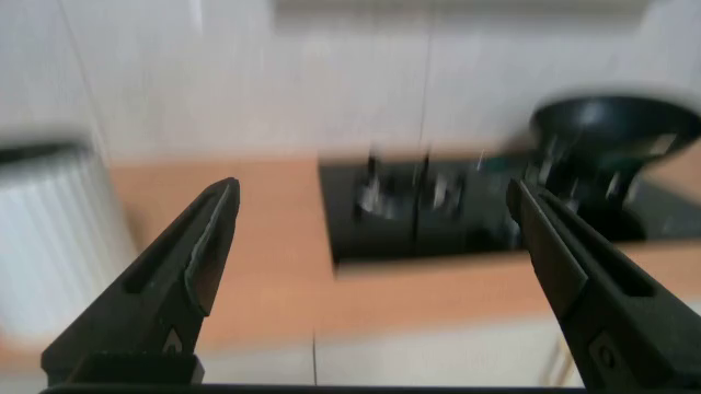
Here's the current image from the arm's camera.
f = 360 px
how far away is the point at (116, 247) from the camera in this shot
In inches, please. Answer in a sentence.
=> The point at (116, 247) lies at roughly 17.0 inches from the camera.
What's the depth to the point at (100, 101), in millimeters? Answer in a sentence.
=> The depth of the point at (100, 101) is 840 millimeters.
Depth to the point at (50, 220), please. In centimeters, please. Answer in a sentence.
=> The distance between the lens and the point at (50, 220) is 35.6 centimeters.
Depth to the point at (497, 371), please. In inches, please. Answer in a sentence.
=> Along the camera's viewing axis, the point at (497, 371) is 24.2 inches out.
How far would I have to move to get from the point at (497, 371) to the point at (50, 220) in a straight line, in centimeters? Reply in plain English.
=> Straight-line distance, the point at (497, 371) to the point at (50, 220): 67.8 centimeters.
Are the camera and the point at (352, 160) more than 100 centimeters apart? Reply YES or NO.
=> NO
